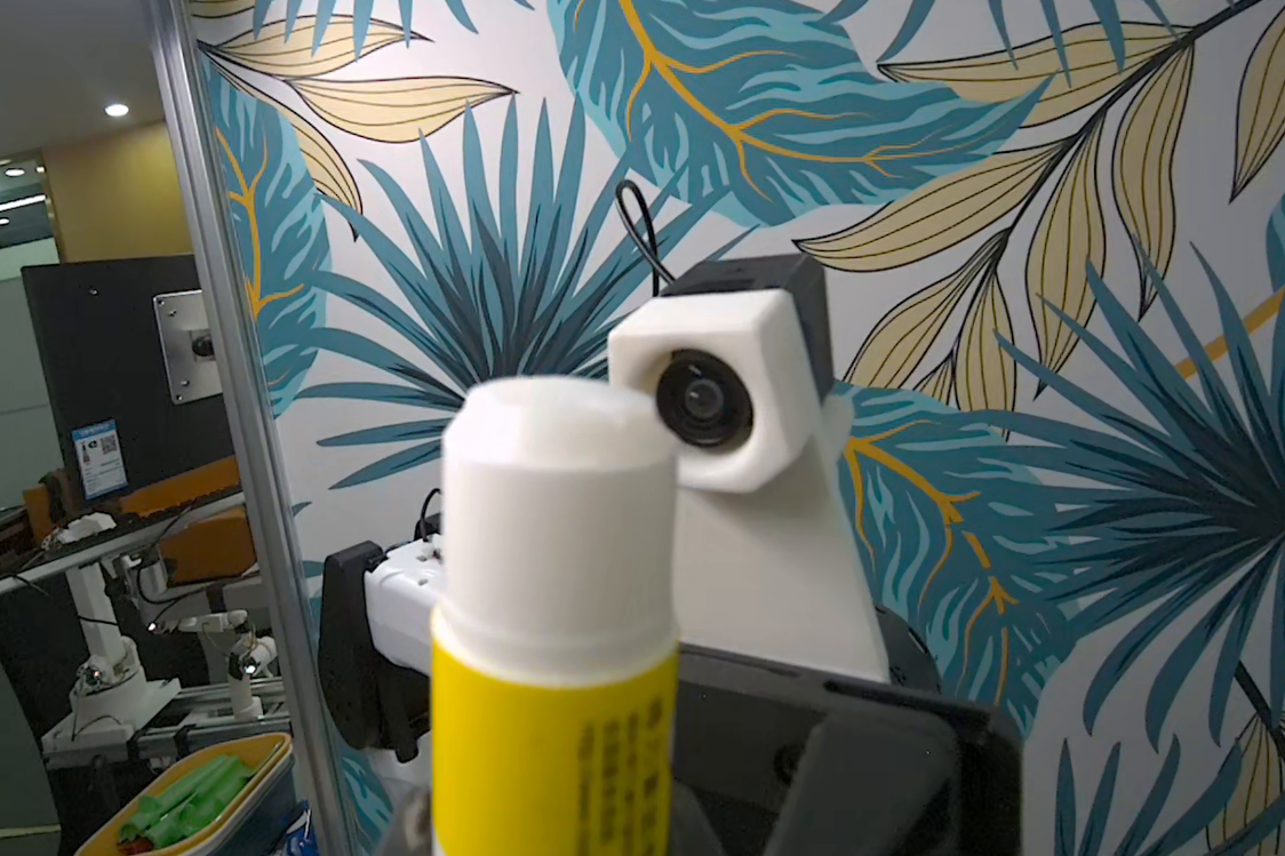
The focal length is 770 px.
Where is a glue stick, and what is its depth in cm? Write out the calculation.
Position in the image: (555, 638)
Endpoints: (431, 728), (672, 733)
Apparent size = sqrt((672 - 431)^2 + (733 - 728)^2) = 241 px
Physical size: about 2.3 cm
Depth = focal length * physical size / apparent size = 770 * 2.3 / 241 = 7.3 cm
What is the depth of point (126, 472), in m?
0.798
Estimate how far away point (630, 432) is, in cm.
6.7
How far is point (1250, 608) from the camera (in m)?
0.695
